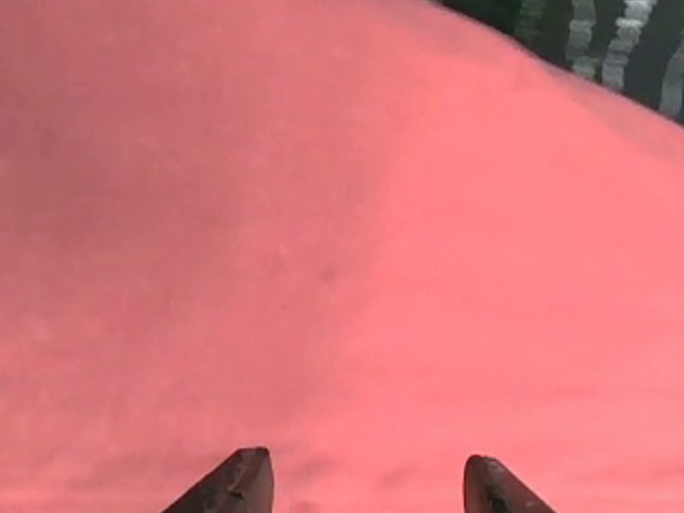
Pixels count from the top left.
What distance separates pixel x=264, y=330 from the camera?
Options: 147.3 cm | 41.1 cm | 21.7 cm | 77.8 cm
21.7 cm

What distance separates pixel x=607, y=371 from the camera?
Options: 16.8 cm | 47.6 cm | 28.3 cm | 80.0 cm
28.3 cm

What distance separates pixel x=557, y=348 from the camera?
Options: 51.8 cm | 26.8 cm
26.8 cm

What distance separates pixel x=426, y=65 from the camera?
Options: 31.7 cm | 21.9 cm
21.9 cm

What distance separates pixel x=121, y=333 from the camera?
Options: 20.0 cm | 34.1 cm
20.0 cm

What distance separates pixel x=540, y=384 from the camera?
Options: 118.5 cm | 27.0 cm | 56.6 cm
27.0 cm

